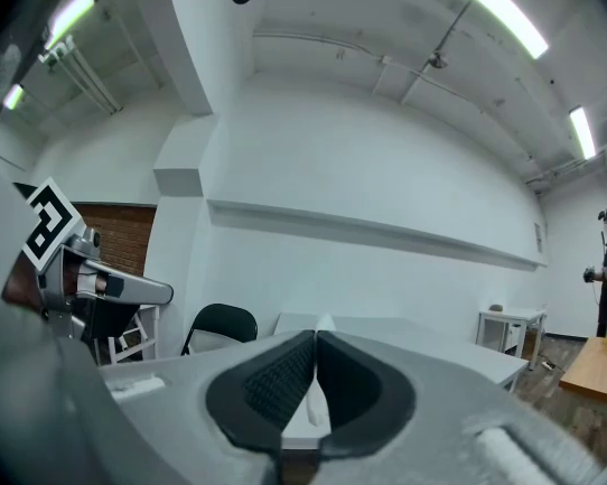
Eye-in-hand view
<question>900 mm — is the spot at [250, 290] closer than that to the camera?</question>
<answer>no</answer>
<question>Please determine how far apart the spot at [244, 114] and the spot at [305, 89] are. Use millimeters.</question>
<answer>~659 mm</answer>
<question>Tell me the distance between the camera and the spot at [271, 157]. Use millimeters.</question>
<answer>~1176 mm</answer>
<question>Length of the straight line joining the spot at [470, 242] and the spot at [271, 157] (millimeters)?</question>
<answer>~1935 mm</answer>
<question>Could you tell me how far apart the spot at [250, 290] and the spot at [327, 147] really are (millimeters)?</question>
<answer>~1229 mm</answer>
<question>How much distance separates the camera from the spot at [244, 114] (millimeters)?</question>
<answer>~1238 mm</answer>
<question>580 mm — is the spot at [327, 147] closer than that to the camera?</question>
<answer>no</answer>
